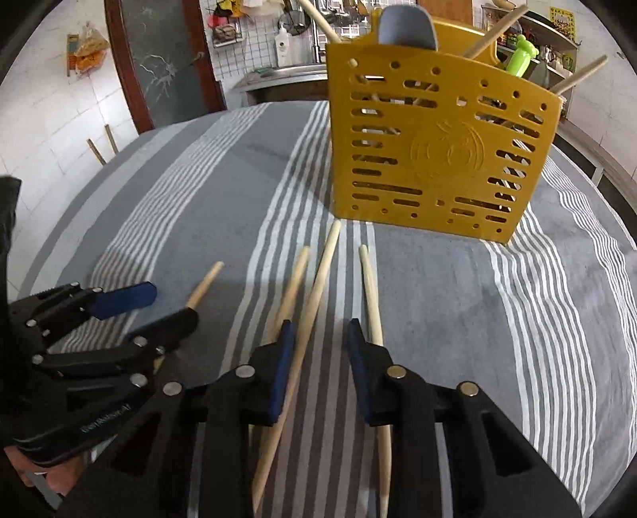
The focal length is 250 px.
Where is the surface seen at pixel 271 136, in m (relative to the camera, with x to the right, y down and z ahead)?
(-0.062, -0.163, 0.287)

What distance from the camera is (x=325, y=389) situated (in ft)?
0.360

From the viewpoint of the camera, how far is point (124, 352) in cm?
7.8

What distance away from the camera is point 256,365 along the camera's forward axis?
0.268 feet

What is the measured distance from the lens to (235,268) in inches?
6.31

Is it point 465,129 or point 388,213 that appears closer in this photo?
point 465,129

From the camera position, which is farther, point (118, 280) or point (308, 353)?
point (118, 280)

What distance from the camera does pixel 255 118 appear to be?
0.344m

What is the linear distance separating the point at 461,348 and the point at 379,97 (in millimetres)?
147

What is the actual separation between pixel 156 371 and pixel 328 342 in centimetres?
10.9

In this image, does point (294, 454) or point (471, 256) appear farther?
point (471, 256)

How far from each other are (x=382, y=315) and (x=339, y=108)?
121 millimetres

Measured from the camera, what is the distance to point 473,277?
0.141 metres

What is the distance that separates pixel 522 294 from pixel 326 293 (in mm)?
140

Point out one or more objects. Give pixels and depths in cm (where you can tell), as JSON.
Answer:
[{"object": "lone chopstick", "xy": [205, 281], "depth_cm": 15.4}, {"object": "yellow slotted holder", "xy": [438, 151], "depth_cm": 12.4}, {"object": "dark door", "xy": [167, 64]}]

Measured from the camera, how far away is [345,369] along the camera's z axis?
116 mm

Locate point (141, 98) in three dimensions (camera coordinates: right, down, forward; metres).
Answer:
(-1.103, -1.014, 0.958)

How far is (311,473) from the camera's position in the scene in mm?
83
